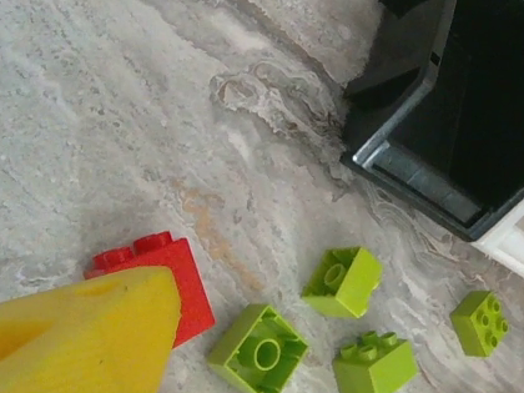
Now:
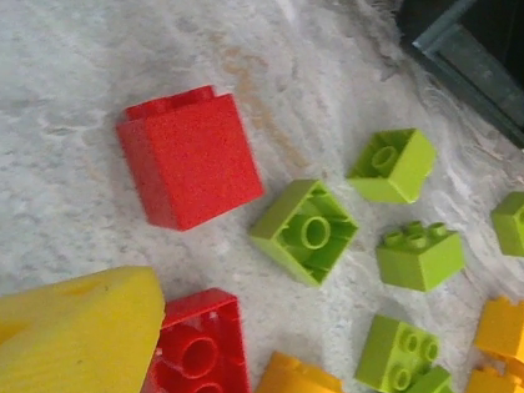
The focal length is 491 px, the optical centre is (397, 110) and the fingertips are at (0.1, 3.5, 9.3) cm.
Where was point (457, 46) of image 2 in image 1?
[392, 158]
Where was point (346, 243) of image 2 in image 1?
[297, 362]
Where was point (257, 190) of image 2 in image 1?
[210, 319]
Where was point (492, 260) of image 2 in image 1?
[454, 362]
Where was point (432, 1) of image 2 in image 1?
[370, 121]
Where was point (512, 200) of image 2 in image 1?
[470, 300]
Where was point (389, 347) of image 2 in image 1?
out of view
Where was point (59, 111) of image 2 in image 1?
[35, 265]
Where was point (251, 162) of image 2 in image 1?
[203, 297]
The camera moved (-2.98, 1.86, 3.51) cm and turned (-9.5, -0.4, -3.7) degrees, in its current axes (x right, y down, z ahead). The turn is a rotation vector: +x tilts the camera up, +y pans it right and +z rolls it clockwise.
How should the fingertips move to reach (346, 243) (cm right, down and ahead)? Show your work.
In image 1: (297, 362)
Lens distortion: small
With the camera's turn undone = (297, 362) rotated by (9.5, 0.4, 3.7) degrees = (295, 260)
Parallax in x = 295 - 346 = -51 px
Pixels from centre = 295 - 397 = -102 px
Depth = (focal length * move right - pixels from centre * move ahead) / parallax = (491 * (-2.98) - (-102) * 3.51) / (-51) = (-1463.18 - (-358.02)) / (-51) = -1105.16 / (-51) = 21.7 cm
Right of the camera = (x - centre x) * depth / focal length = (346 - 397) * 21.7 / 491 = -2.3 cm
Down from the camera = (y - centre y) * depth / focal length = (243 - 110) * 21.7 / 491 = 5.9 cm
Offset = (right, down, depth) - fingertips = (-2.3, 5.9, 21.7) - (0.1, 3.5, 9.3) = (-2.4, 2.4, 12.4) cm
Between the fingers? no
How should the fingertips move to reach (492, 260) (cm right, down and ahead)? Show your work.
In image 1: (454, 362)
Lens distortion: small
With the camera's turn undone = (454, 362) rotated by (9.5, 0.4, 3.7) degrees = (441, 270)
Parallax in x = 441 - 492 = -51 px
Pixels from centre = 441 - 397 = 44 px
Depth = (focal length * move right - pixels from centre * move ahead) / parallax = (491 * (-2.98) - 44 * 3.51) / (-51) = (-1463.18 - 154.44) / (-51) = -1617.62 / (-51) = 31.7 cm
Right of the camera = (x - centre x) * depth / focal length = (492 - 397) * 31.7 / 491 = 6.1 cm
Down from the camera = (y - centre y) * depth / focal length = (260 - 110) * 31.7 / 491 = 9.7 cm
Offset = (right, down, depth) - fingertips = (6.1, 9.7, 31.7) - (0.1, 3.5, 9.3) = (6.0, 6.2, 22.4) cm
Between the fingers? no
